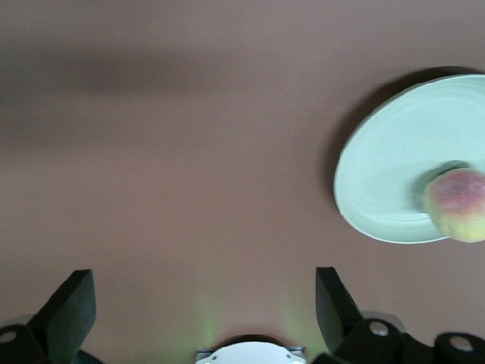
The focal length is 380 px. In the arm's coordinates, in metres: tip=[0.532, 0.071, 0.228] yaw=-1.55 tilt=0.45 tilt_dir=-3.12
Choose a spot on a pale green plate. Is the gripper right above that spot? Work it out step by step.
Pale green plate: pixel (476, 120)
Spot straight below the gripper: (215, 71)
Offset right in the image ≈ 0.271 m
Offset up in the image ≈ -0.056 m
Image right, in the arm's axes = (cos(yaw), sin(yaw)) = (cos(-1.55), sin(-1.55)) = (0.021, -1.000)
Image up, in the arm's axes = (-sin(yaw), cos(yaw)) = (1.000, 0.021)
Move = offset right × image right + offset up × image up = 0.271 × (0.021, -1.000) + (-0.056) × (1.000, 0.021) = (-0.050, -0.272) m
New position = tip + move = (0.532, 0.071) + (-0.050, -0.272) = (0.482, -0.201) m
Length of the move = √((-0.050)² + (-0.272)²) = 0.277 m
Lined up (within 0.02 m)? 0.277 ≥ 0.02, so no
